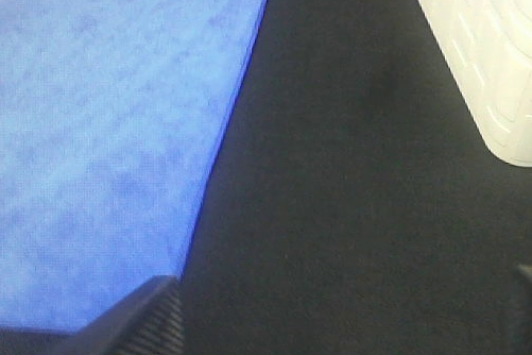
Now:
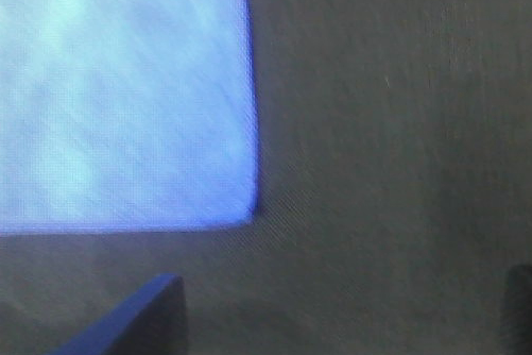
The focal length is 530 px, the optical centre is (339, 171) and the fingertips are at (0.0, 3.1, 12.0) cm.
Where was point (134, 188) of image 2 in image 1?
[64, 299]
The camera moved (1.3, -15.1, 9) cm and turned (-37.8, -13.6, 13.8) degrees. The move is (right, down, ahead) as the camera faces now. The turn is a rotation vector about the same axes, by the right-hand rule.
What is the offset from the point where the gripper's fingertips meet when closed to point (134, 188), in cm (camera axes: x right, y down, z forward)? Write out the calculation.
Match in image 1: (64, 299)
Lens distortion: small
Without the rotation = (64, 299) rotated by (37.8, 13.6, -13.8) degrees = (199, -14)
Disparity in y = -14 − 188 = -202 px
Pixels from centre = -14 − 171 = -185 px
Depth = (focal length × move down − pixels from centre × move ahead) ÷ disparity = (530 × (-15.1) − (-185) × 9) ÷ (-202) = (-8003 − (-1665)) ÷ (-202) = -6338 ÷ (-202) = 31.4 cm
Right of the camera = (x − centre x) × depth ÷ focal length = (134 − 339) × 31.4 ÷ 530 = -12.1 cm
Down from the camera = (y − centre y) × depth ÷ focal length = (188 − 171) × 31.4 ÷ 530 = 1.0 cm
Offset = (right, down, depth) − fingertips = (-12.1, 1.0, 31.4) − (0.0, 3.1, 12.0) = (-12.1, -2.1, 19.4) cm
Between the fingers? no
